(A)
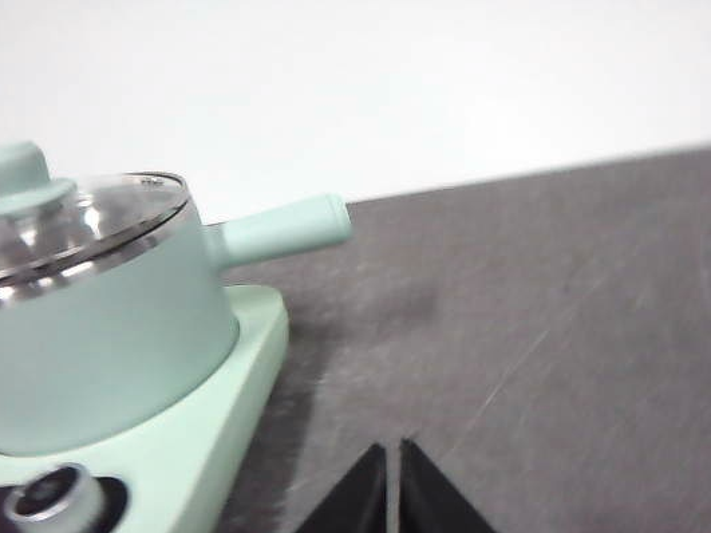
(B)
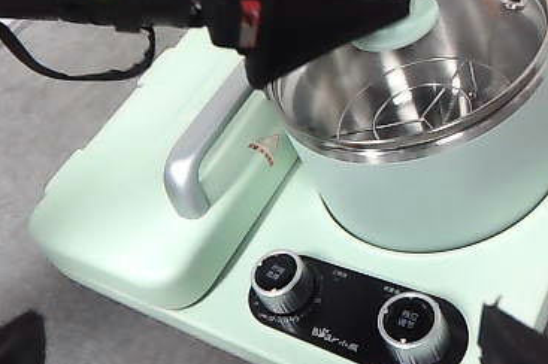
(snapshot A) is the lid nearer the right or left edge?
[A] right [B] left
B
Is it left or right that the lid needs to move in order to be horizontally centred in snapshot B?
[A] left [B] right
A
